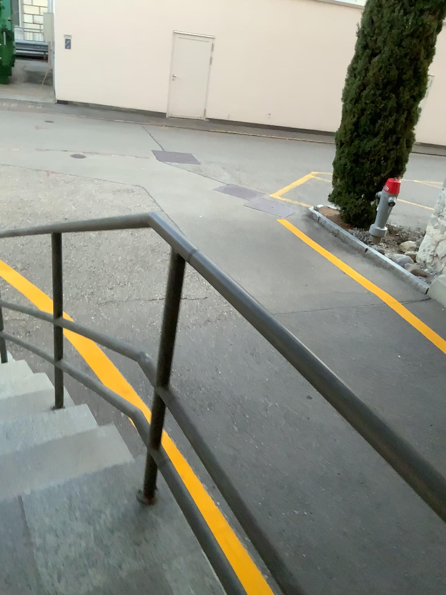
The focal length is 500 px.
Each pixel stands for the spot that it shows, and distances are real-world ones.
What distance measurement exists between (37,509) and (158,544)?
1.29 feet

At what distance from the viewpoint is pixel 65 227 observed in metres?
1.76

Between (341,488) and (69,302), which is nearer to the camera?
(341,488)

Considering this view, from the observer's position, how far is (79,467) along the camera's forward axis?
1.84 meters

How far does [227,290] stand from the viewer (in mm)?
959

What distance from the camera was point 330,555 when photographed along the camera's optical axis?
2535 mm

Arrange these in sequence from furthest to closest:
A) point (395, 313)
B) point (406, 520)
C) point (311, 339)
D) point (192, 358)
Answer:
1. point (395, 313)
2. point (311, 339)
3. point (192, 358)
4. point (406, 520)

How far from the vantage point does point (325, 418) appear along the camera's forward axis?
344cm

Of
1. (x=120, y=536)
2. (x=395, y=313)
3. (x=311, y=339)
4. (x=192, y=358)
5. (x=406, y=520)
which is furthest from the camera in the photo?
(x=395, y=313)

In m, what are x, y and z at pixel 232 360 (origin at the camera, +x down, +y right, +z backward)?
(0.54, 0.08, -3.86)

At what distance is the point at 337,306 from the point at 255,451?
2144 mm

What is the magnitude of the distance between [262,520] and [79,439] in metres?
1.15

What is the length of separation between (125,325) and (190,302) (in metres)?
0.71

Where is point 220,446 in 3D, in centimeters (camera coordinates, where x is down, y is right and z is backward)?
(95, -1, -304)

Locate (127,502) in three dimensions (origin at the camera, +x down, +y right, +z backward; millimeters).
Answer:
(683, -306, -1604)

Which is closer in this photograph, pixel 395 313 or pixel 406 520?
pixel 406 520

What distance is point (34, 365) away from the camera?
11.2 ft

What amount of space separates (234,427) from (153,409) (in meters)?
1.91

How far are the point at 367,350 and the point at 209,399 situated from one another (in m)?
1.58

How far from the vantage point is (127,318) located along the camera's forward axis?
13.7 feet

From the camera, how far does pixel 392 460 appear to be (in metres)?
0.68

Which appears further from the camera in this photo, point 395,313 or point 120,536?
point 395,313

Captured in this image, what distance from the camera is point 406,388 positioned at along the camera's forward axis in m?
3.84
